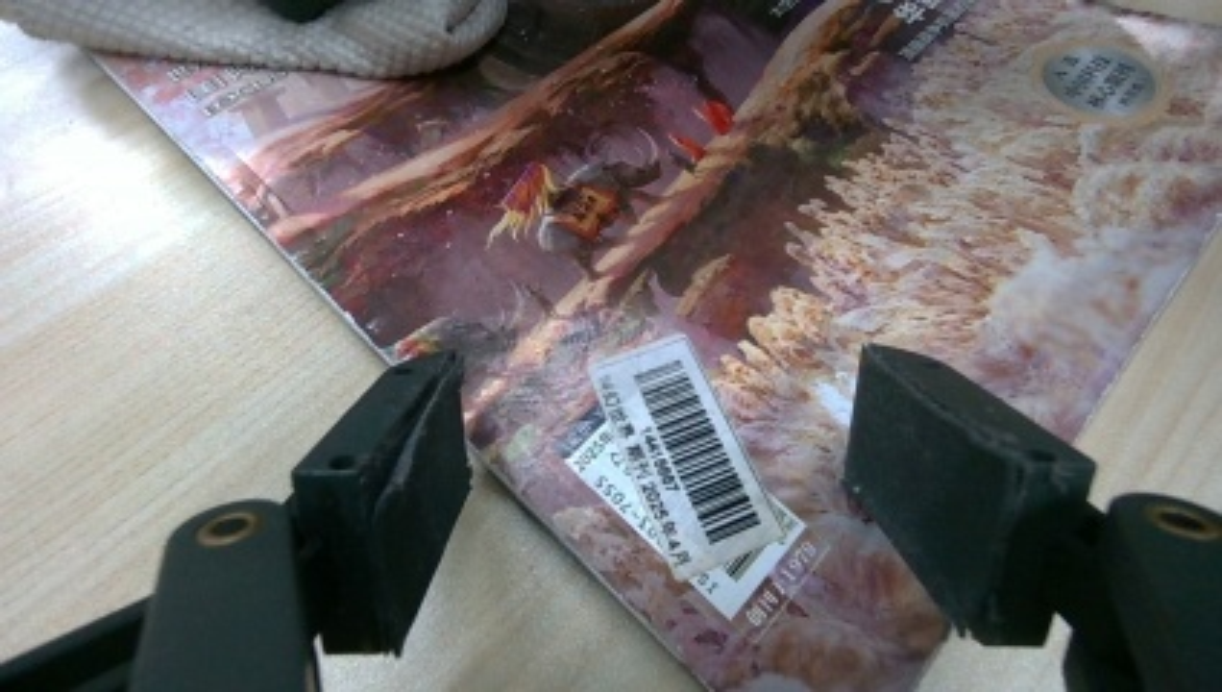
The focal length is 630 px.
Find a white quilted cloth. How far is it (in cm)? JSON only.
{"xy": [376, 38], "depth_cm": 14.6}
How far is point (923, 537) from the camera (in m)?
0.077
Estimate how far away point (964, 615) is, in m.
0.070
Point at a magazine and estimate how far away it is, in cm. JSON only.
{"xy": [672, 203], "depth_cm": 13.3}
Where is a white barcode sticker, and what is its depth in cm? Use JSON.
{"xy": [684, 457], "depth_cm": 10.8}
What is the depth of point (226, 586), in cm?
5.4
